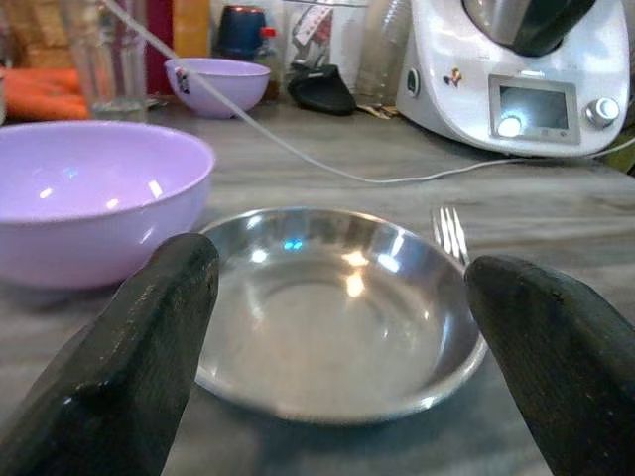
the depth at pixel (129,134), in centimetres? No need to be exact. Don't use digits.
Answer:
Twenty-six centimetres
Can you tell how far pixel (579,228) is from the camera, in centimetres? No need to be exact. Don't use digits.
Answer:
Thirty-five centimetres
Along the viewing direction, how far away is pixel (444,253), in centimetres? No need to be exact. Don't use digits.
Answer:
Twenty-three centimetres
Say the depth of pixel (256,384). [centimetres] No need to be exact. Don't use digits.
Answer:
Seventeen centimetres
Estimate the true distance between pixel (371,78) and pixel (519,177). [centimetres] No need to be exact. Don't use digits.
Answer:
Thirty-four centimetres
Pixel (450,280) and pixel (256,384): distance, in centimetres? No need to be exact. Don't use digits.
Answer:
Twelve centimetres
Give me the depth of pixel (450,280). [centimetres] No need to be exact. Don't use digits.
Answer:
Twenty-two centimetres
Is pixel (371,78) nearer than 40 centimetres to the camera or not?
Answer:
Nope
